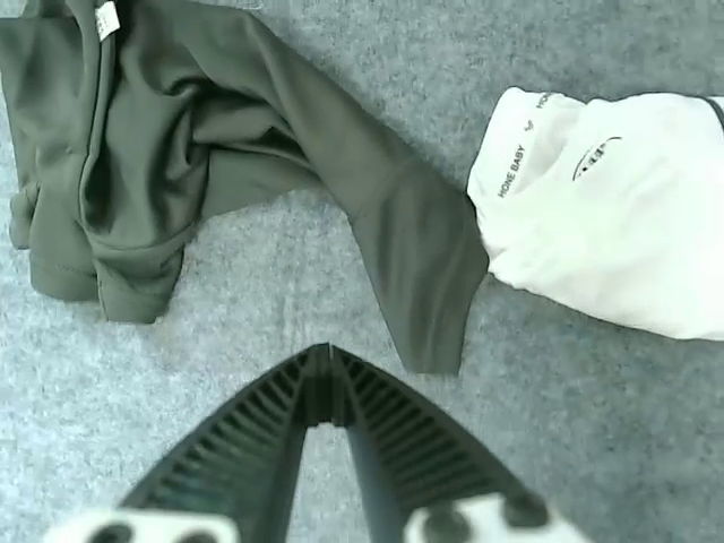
Q: distance between pixel column 134, row 112 and the dark shirt seen at column 170, row 135? Give it in centimetres.
Answer:
2.0 cm
What depth would a depth sensor at the camera report for pixel column 371, row 335? Give it in centimetres.
Answer:
28.1 cm
How far into the scene is the dark shirt seen at column 170, row 135, counting from the camera? Give it in centimetres.
Answer:
25.3 cm
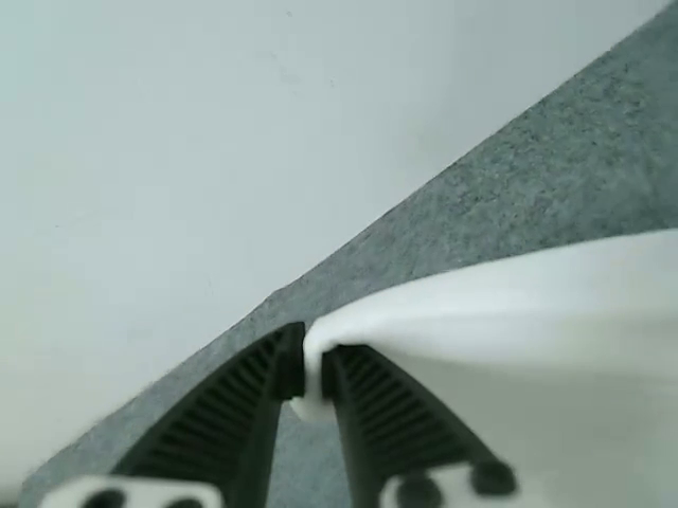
Q: distance between pixel column 549, row 171 and pixel column 529, row 486? Give it in centimetres.
Answer:
31.7 cm
What depth would a depth sensor at the camera report for pixel column 163, row 235? Give it in centimetres.
Answer:
38.9 cm
How far into the scene is pixel column 361, row 175, counting from the camera? Give it in centimetres.
Answer:
39.5 cm
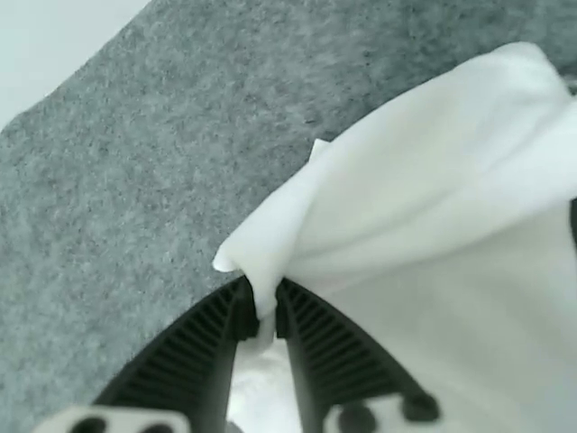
Q: distance between pixel column 131, row 267 and pixel column 190, row 277? Give it in centimetres.
Answer:
3.2 cm
What depth would a depth sensor at the camera report for pixel column 572, row 362? Give it in centimetres.
Answer:
11.9 cm
How far into the scene is the white shirt seen at column 424, row 225, counting from the camera? Give it in centimetres.
Answer:
13.0 cm
